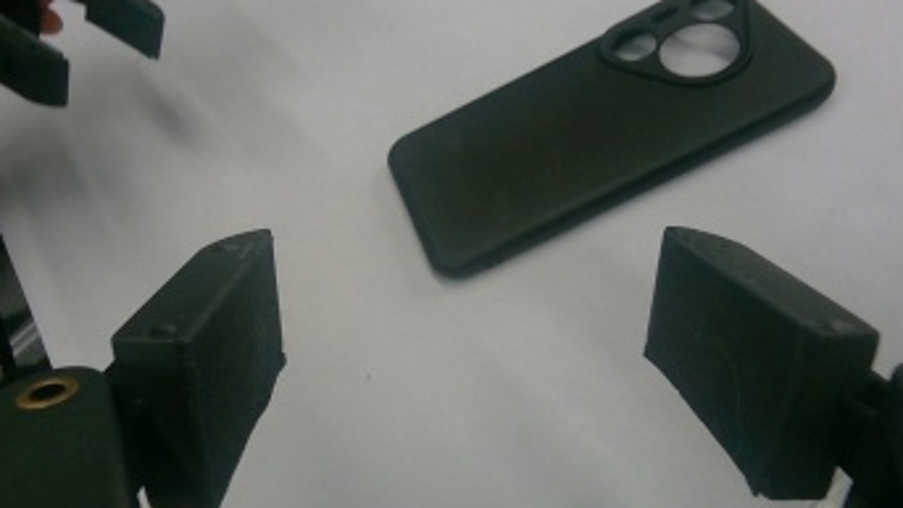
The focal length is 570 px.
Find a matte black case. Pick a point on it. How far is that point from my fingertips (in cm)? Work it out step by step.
Where the fingertips would meet: at (470, 312), depth ≈ 11.2 cm
Matte black case: at (601, 125), depth ≈ 22.4 cm
Forward = object depth - fingertip depth = 22.4 - 11.2 = 11.2 cm
Right of the fingertips ≈ 6.0 cm
Down from the fingertips ≈ -6.7 cm
Total distance = sqrt(forward^2 + right^2 + down^2) = sqrt(11.2^2 + 6.0^2 + (-6.7)^2) = 14.4 cm
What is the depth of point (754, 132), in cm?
21.0
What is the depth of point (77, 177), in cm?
34.0
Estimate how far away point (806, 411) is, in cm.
7.4
